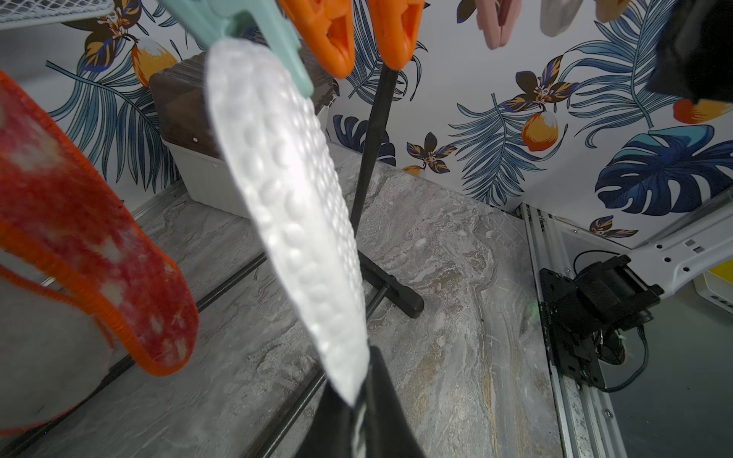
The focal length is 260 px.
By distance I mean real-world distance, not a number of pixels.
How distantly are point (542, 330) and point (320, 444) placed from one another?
545 millimetres

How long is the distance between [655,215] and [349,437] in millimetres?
883

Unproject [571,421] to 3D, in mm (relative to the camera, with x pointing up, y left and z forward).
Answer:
(-278, -305, 371)

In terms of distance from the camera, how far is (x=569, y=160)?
1.955 feet

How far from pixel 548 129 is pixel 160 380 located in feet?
2.629

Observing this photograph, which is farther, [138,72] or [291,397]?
[138,72]

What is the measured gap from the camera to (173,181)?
0.510m

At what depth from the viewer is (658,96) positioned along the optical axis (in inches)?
18.85

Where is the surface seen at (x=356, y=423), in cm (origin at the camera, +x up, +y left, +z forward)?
(-4.8, 0.1, 6.4)

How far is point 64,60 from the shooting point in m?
0.311

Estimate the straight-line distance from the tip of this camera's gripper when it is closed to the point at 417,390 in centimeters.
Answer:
32.5

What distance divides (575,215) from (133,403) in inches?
36.45

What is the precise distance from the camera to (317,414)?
6.3 cm

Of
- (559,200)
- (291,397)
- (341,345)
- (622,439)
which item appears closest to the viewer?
(341,345)

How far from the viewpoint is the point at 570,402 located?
0.388 meters

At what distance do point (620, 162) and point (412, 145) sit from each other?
46.2 centimetres

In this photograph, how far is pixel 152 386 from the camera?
0.302 m

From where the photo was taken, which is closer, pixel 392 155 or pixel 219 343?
pixel 219 343

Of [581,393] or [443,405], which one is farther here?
[581,393]

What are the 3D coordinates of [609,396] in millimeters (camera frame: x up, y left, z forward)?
(-267, -393, 405)

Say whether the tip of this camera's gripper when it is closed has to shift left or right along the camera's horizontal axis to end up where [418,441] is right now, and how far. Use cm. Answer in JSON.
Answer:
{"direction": "right", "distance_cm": 7.1}

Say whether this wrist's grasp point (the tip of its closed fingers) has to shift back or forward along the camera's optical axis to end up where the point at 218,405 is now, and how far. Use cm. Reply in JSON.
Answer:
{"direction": "forward", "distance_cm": 20.7}

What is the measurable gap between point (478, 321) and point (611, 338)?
22.3 cm

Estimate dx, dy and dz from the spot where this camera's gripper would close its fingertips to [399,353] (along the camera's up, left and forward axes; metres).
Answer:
(-0.142, -0.057, 0.288)

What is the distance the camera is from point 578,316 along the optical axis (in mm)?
436

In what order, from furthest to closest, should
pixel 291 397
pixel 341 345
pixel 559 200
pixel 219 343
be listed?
pixel 559 200 → pixel 219 343 → pixel 291 397 → pixel 341 345

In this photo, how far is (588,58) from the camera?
1.575ft
